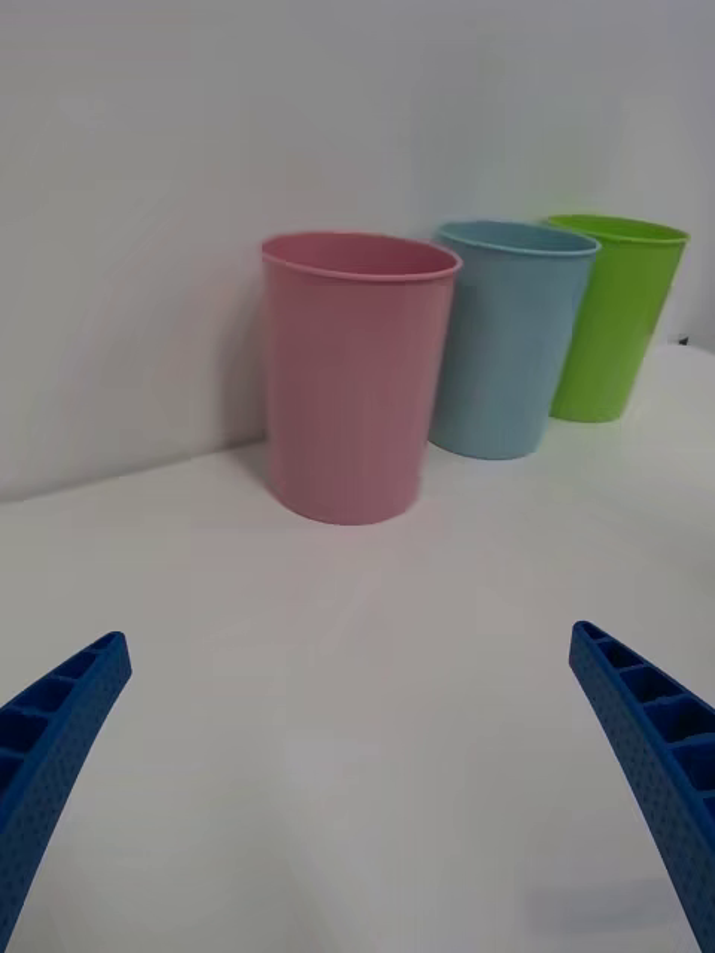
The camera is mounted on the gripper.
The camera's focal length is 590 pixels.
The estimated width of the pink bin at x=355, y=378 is 146 mm.
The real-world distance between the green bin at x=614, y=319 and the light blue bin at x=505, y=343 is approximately 176 mm.
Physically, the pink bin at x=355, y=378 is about 270 mm in length.
